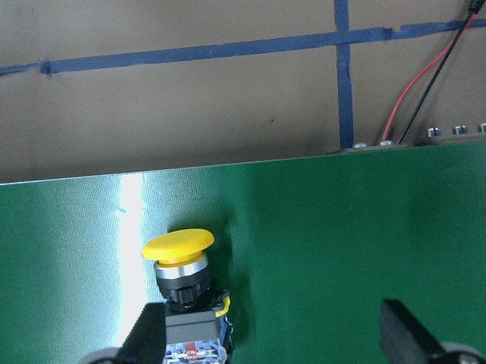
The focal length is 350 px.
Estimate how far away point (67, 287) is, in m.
0.221
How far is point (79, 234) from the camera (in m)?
0.219
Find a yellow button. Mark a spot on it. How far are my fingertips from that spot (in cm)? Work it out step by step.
Where the fingertips would meet: pixel (270, 309), depth ~ 16.0 cm
Yellow button: pixel (181, 246), depth ~ 19.2 cm
Ahead = object depth - fingertip depth = 19.2 - 16.0 = 3.2 cm
Right of the fingertips ~ -4.6 cm
Down from the fingertips ~ -2.2 cm
Straight-line distance = sqrt(ahead**2 + right**2 + down**2) = sqrt(3.2**2 + (-4.6)**2 + (-2.2)**2) = 6.0 cm
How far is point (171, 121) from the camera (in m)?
0.278
